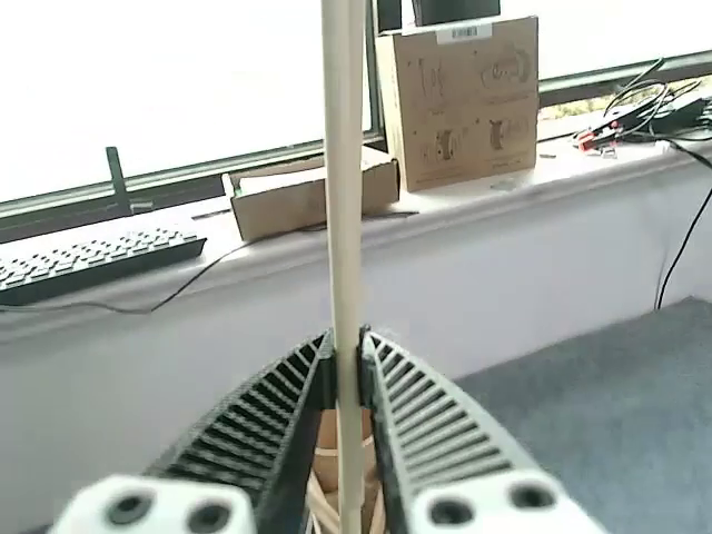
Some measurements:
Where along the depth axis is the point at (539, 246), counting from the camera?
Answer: 666 mm
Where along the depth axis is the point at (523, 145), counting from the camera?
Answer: 650 mm
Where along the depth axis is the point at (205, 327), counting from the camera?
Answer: 542 mm
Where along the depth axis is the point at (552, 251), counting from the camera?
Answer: 677 mm
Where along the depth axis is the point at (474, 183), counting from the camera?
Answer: 645 mm
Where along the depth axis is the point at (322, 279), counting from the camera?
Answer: 574 mm
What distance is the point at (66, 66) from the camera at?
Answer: 699 mm
